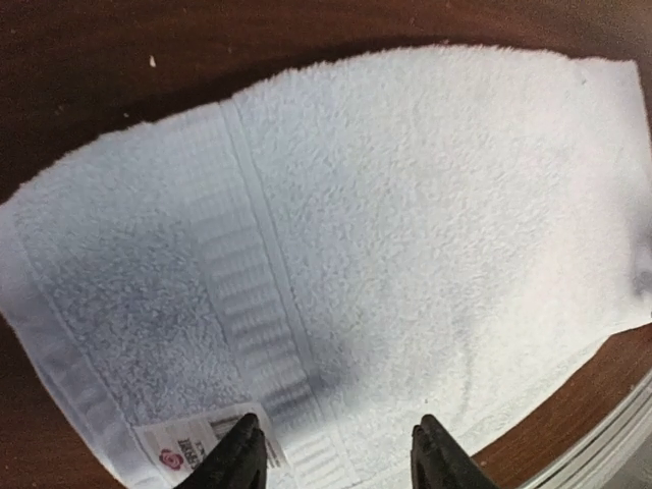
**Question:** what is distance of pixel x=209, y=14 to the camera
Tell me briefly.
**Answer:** Looking through the camera, pixel x=209, y=14 is about 10.1 cm away.

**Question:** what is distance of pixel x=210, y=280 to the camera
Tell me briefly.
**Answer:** Looking through the camera, pixel x=210, y=280 is about 10.6 cm away.

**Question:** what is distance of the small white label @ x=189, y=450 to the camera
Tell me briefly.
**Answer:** Looking through the camera, the small white label @ x=189, y=450 is about 10.1 cm away.

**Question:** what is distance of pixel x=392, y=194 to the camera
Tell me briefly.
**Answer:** Looking through the camera, pixel x=392, y=194 is about 12.2 cm away.

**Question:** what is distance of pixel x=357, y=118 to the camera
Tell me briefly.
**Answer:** Looking through the camera, pixel x=357, y=118 is about 11.6 cm away.

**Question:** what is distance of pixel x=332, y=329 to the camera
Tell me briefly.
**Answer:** Looking through the camera, pixel x=332, y=329 is about 12.6 cm away.

